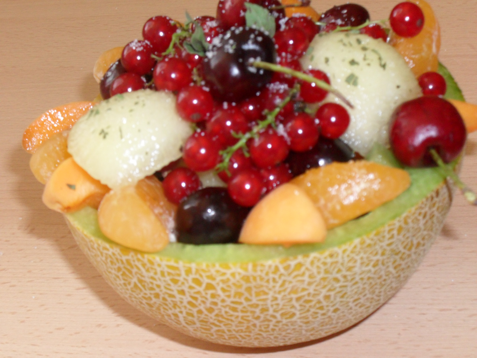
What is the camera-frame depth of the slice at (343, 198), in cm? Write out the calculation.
Edge pixels: (320, 212), (406, 172)
Physical span parallel to the image plane ~ 2.6 cm
Span in the image = sqrt((406 - 320)**2 + (212 - 172)**2) = 95 px
Focal length ~ 820 px
Distance from the camera = focal length * physical span / span in the image = 820 * 2.6 / 95 = 22.4 cm
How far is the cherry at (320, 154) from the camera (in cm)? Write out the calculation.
Edge pixels: (286, 162), (347, 145)
Physical span parallel to the image plane ~ 2.0 cm
Span in the image = sqrt((347 - 286)**2 + (162 - 145)**2) = 63 px
Distance from the camera = focal length * physical span / span in the image = 820 * 2.0 / 63 = 26.0 cm
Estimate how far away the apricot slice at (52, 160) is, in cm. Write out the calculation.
Edge pixels: (69, 130), (32, 171)
Physical span parallel to the image plane ~ 1.8 cm
Span in the image = sqrt((69 - 32)**2 + (171 - 130)**2) = 55 px
Distance from the camera = focal length * physical span / span in the image = 820 * 1.8 / 55 = 26.8 cm
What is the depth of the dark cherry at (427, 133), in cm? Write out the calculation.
Edge pixels: (389, 131), (466, 131)
Physical span parallel to the image plane ~ 2.3 cm
Span in the image = 466 - 389 = 77 px
Distance from the camera = focal length * physical span / span in the image = 820 * 2.3 / 77 = 24.5 cm
